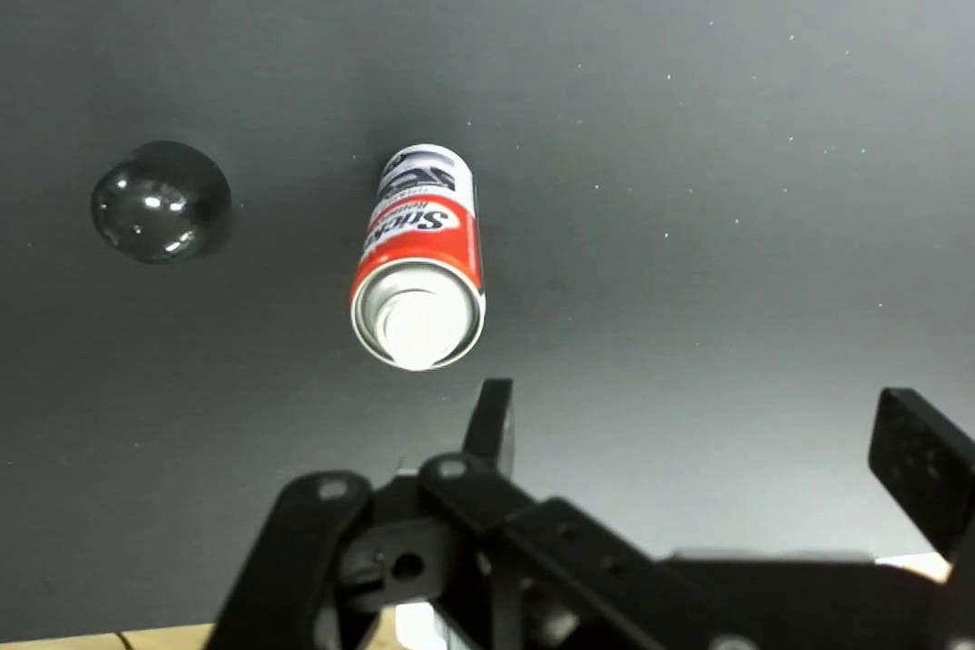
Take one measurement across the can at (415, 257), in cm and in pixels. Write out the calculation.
Actual size ≈ 4.7 cm
Endpoints: (361, 257), (480, 257)
Apparent size = 480 − 361 = 119 px
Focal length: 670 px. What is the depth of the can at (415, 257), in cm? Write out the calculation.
Depth = focal length × actual size / apparent size = 670 × 4.7 / 119 = 26.5 cm
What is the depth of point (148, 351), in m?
0.411
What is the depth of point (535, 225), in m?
0.405
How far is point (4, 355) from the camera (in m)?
0.399
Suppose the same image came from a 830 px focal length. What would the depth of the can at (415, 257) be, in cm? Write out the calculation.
Depth = focal length × actual size / apparent size = 830 × 4.7 / 119 = 32.8 cm
